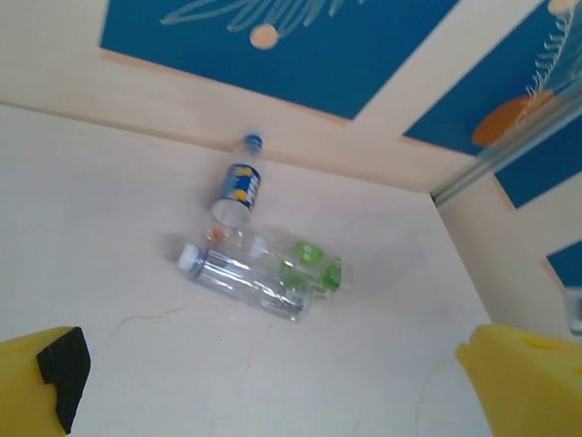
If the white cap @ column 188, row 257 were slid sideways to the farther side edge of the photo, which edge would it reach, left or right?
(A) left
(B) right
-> (B) right
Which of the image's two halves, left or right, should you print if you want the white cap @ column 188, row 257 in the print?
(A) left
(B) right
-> (A) left
